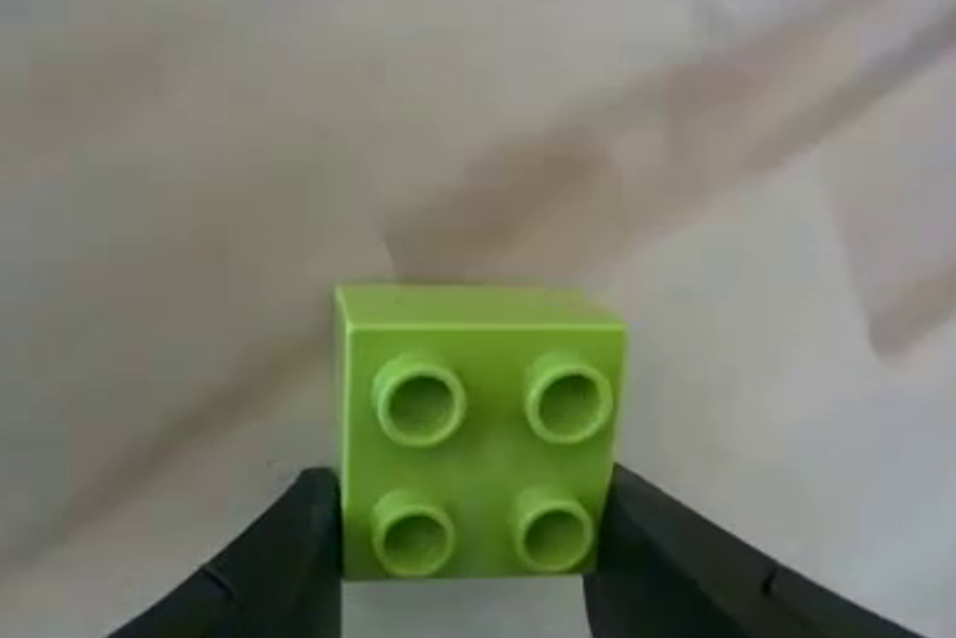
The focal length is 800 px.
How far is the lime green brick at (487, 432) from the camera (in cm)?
9.1
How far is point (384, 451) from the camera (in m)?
0.089
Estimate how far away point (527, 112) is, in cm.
10.1
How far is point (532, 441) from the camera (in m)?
0.089
